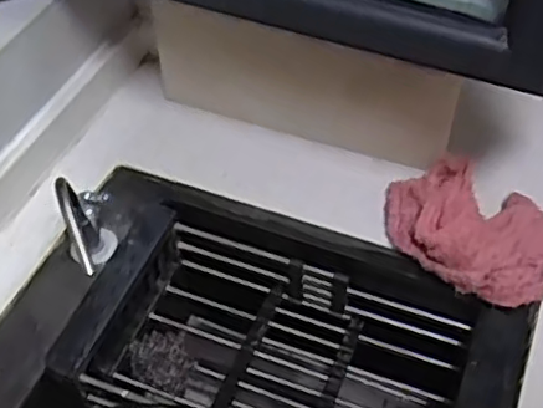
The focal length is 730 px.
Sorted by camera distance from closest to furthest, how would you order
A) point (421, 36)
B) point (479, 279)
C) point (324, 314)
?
point (421, 36) → point (479, 279) → point (324, 314)

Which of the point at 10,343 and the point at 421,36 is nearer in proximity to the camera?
the point at 421,36

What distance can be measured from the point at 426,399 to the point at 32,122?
47.1 centimetres

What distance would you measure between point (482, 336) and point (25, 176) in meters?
0.468

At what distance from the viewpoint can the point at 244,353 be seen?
71.2cm

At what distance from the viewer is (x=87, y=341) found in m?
0.657

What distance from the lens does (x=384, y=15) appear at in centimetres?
57.0

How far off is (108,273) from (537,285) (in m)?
0.393

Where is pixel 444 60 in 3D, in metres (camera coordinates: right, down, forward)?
(0.136, -0.113, 0.568)

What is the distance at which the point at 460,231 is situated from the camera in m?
0.634

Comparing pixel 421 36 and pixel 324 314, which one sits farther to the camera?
pixel 324 314

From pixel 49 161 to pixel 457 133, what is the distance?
0.435 m

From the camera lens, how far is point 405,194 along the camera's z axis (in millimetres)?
705

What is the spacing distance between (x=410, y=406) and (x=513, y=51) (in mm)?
331

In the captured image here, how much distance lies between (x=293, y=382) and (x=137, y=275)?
181mm

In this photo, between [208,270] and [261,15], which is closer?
[261,15]

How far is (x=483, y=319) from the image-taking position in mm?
631

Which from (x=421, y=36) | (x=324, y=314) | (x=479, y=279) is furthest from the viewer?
(x=324, y=314)

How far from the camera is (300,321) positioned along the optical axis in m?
0.734

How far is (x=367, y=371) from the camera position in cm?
69.2

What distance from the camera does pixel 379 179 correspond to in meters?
0.744

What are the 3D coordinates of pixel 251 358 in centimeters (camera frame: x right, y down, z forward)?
(-1.9, 15.1, 70.9)

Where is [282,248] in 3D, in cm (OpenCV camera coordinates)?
(1.1, 4.3, 70.9)
